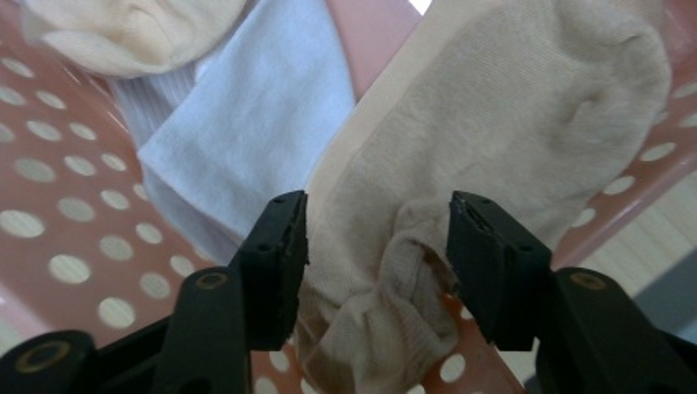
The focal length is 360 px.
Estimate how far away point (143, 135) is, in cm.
13.7
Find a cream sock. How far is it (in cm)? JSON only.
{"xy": [130, 28], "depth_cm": 12.1}
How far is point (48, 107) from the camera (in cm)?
12.0
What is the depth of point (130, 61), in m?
0.12
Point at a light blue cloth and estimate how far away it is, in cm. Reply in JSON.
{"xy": [247, 123], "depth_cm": 12.2}
